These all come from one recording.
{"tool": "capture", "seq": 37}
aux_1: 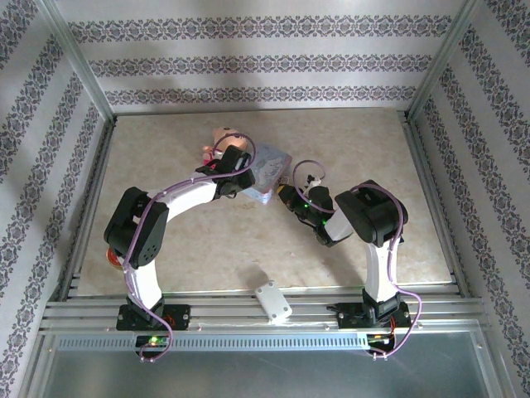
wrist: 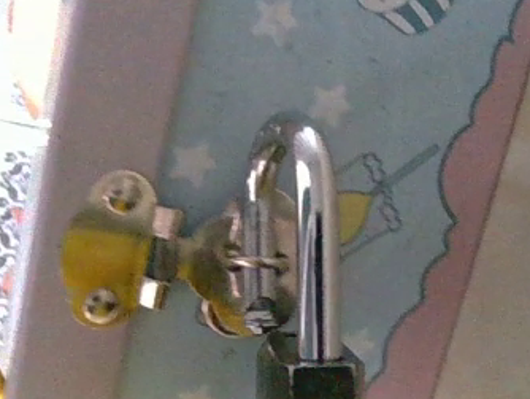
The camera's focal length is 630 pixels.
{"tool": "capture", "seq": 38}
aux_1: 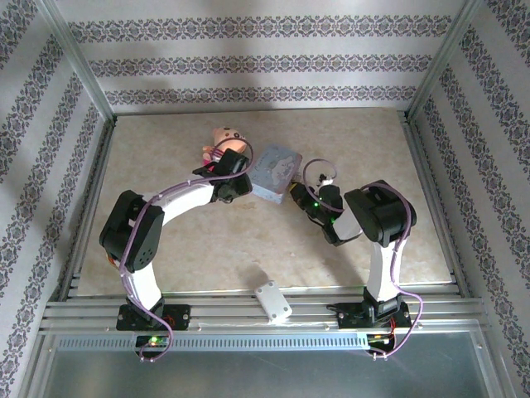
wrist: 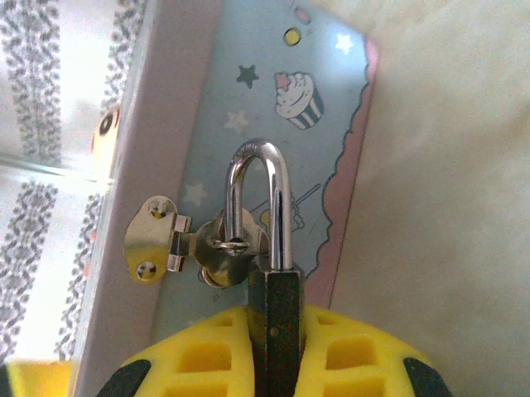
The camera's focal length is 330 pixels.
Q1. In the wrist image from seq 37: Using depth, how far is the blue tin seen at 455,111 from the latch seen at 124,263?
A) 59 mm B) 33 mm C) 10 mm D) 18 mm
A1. A)

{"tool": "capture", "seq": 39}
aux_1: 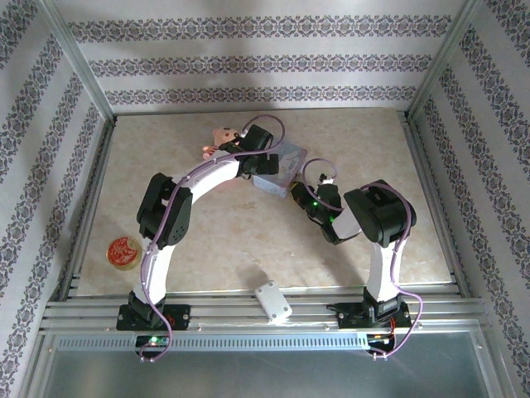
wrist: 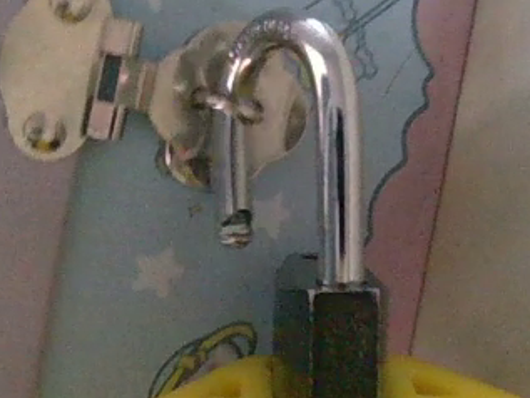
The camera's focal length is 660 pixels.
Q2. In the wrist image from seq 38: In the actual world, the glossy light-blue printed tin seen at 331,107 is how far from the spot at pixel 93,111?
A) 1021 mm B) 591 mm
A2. B)

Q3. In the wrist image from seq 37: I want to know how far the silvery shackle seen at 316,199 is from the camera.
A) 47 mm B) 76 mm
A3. B)

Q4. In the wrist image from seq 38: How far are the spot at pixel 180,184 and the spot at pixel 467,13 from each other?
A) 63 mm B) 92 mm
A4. B)

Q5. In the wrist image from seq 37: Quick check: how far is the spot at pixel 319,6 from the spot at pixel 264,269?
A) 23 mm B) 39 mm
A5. B)

